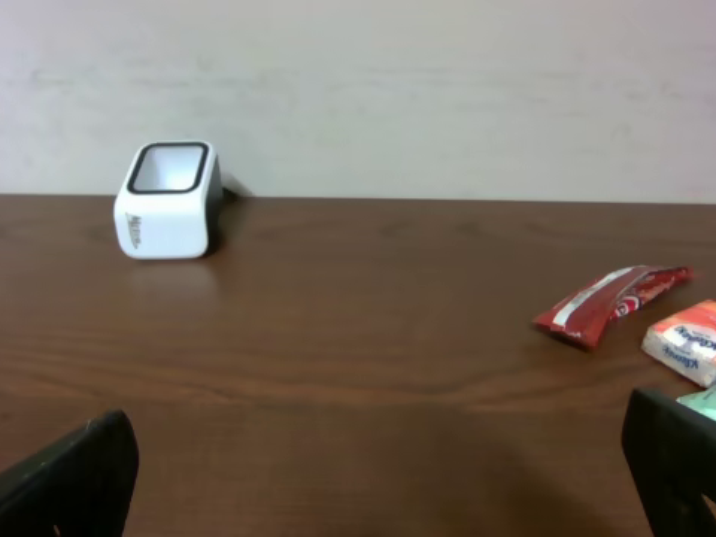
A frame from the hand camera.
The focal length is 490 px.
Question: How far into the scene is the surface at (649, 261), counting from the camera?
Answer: 47.7 cm

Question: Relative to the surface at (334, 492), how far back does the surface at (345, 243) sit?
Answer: 25.0 cm

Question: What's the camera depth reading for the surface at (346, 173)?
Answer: 59.8 cm

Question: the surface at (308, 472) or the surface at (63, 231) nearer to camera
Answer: The surface at (308, 472)

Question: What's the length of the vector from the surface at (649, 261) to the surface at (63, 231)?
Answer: 63.2 cm

